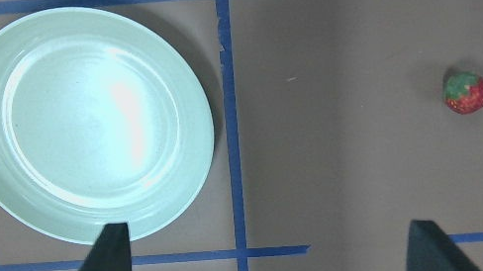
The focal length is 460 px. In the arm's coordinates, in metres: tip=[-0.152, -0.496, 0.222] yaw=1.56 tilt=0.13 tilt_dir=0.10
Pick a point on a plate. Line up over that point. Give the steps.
Plate: at (86, 127)
Going straight down, the gripper lands at: (250, 79)
Offset right in the picture ~ -0.134 m
Offset up in the picture ~ -0.035 m
Picture right, in the arm's axes = (cos(yaw), sin(yaw)) = (cos(1.56), sin(1.56)) = (0.011, 1.000)
Picture up, in the arm's axes = (-sin(yaw), cos(yaw)) = (-1.000, 0.011)
Move = offset right * picture right + offset up * picture up = -0.134 * (0.011, 1.000) + (-0.035) * (-1.000, 0.011) = (0.034, -0.134) m
New position = tip + move = (-0.152, -0.496) + (0.034, -0.134) = (-0.118, -0.630) m
Distance to move = sqrt(0.034**2 + (-0.134)**2) = 0.138 m
Lined up to begin with (within 0.02 m)? 0.138 >= 0.02, so no
